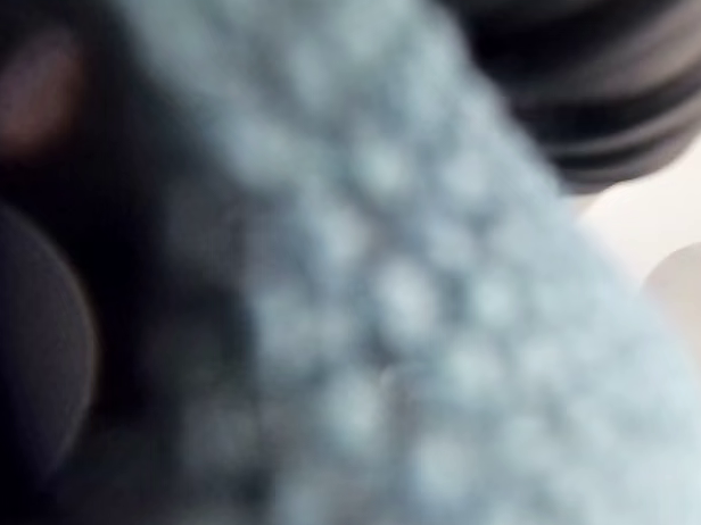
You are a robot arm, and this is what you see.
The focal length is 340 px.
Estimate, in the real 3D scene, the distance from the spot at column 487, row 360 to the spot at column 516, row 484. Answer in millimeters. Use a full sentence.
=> The actual distance between the spot at column 487, row 360 and the spot at column 516, row 484 is close to 27 millimeters.
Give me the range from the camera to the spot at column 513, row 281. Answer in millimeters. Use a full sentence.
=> In this image, the depth of the spot at column 513, row 281 is roughly 96 millimeters.
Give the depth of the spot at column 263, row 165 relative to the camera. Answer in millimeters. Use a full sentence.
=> The spot at column 263, row 165 lies at roughly 66 millimeters from the camera.
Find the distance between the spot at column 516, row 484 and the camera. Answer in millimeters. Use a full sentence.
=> Seen from the camera, the spot at column 516, row 484 lies at a depth of 75 millimeters.
